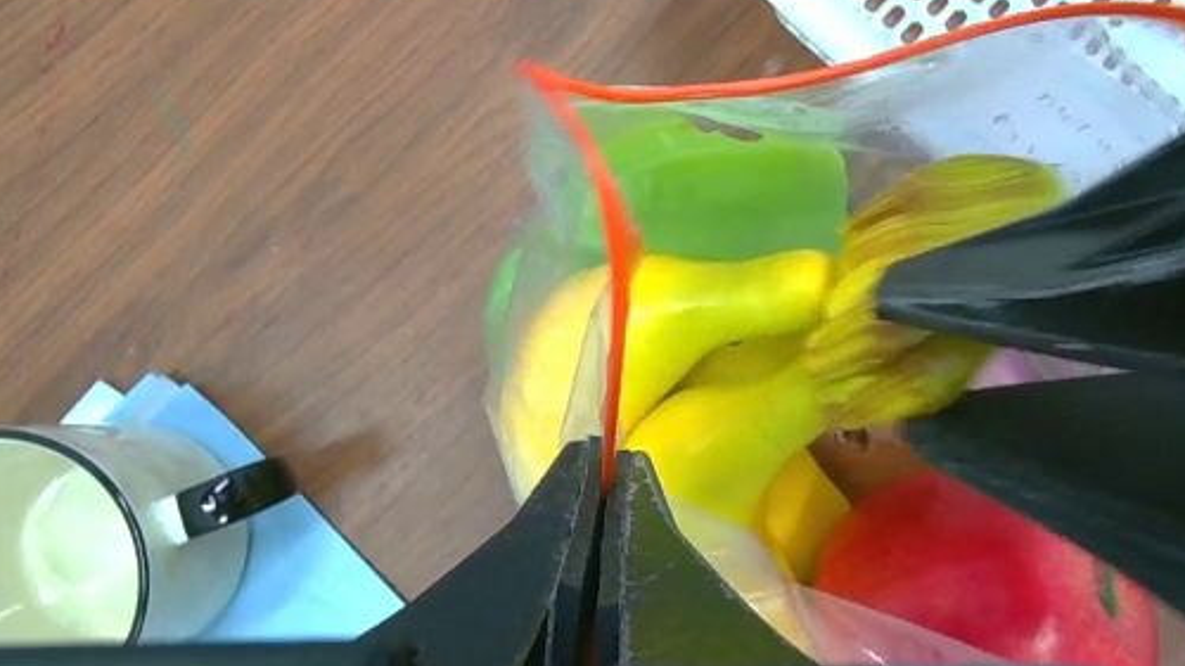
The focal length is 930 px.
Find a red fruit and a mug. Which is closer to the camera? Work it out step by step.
Red fruit: pixel (925, 553), depth: about 21.4 cm
Mug: pixel (31, 536), depth: about 32.6 cm
Compare the depths: 21.4 < 32.6
Closer: red fruit
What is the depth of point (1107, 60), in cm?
35.5
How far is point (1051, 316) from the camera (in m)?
0.109
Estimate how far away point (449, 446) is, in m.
0.348
